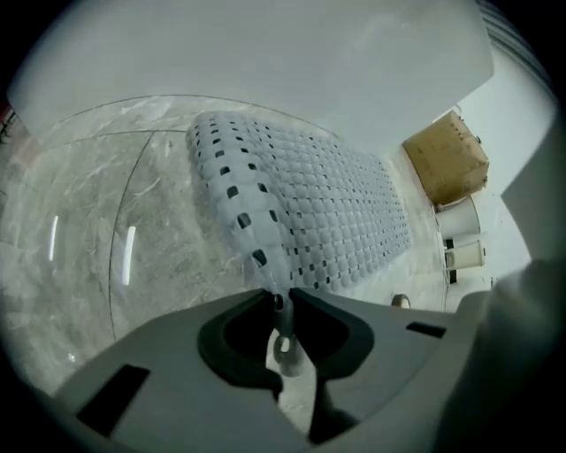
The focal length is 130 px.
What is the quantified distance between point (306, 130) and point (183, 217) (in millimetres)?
334

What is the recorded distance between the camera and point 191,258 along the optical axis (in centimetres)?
14.6

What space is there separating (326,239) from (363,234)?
129 mm

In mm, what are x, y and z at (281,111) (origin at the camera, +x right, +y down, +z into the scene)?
(1, -288, 279)

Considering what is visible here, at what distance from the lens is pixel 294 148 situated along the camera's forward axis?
9.46 inches

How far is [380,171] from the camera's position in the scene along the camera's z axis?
0.42 m

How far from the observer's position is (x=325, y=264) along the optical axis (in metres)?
0.19

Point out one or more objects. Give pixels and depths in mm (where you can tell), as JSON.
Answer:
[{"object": "cardboard box", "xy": [446, 157]}, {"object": "mat", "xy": [336, 204], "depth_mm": 239}]

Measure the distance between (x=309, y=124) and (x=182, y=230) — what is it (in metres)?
0.39

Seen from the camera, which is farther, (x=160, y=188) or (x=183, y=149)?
(x=183, y=149)

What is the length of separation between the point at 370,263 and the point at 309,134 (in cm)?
34.4

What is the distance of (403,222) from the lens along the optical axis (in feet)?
1.29

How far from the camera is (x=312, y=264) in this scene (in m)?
0.18

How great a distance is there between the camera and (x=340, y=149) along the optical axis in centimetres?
33.7

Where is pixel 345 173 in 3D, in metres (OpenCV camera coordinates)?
(0.161, -0.128, 0.307)

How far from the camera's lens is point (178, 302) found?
12.6 centimetres

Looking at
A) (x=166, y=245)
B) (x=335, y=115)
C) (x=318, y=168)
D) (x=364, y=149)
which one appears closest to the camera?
(x=166, y=245)

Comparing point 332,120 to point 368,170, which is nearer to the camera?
point 332,120
